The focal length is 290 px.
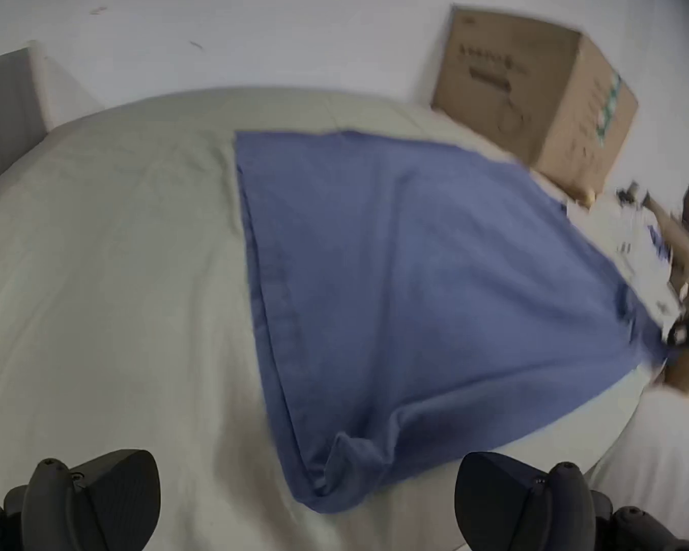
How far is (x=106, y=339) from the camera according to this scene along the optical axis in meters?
0.147

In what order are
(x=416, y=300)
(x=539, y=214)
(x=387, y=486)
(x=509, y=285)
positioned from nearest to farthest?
(x=387, y=486), (x=416, y=300), (x=509, y=285), (x=539, y=214)

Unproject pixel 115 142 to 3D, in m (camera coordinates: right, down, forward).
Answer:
(-0.423, -0.279, 0.403)

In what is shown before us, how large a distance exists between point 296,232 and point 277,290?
7.3 centimetres

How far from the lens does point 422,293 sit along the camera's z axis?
23.7 centimetres

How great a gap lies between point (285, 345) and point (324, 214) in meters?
0.155

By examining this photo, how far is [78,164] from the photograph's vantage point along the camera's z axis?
0.337m

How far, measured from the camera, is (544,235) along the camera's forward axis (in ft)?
1.274

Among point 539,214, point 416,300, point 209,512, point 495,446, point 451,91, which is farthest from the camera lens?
point 451,91

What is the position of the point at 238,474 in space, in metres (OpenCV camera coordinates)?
(-0.052, 0.100, 0.115)

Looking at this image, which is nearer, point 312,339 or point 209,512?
point 209,512

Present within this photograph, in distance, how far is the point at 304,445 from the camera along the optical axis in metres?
0.135

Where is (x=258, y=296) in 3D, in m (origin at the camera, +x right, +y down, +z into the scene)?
(-0.061, 0.014, 0.199)

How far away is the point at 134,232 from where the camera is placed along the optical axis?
0.739 ft

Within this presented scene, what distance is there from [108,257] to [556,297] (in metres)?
0.465

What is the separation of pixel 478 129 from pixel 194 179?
3.286 ft

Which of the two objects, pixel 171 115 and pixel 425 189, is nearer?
pixel 425 189

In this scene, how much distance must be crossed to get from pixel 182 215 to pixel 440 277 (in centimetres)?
25.3

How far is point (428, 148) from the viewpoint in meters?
0.519

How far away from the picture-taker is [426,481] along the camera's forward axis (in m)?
0.135

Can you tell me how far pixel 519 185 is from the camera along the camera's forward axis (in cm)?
53.1

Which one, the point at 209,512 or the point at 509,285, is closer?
the point at 209,512
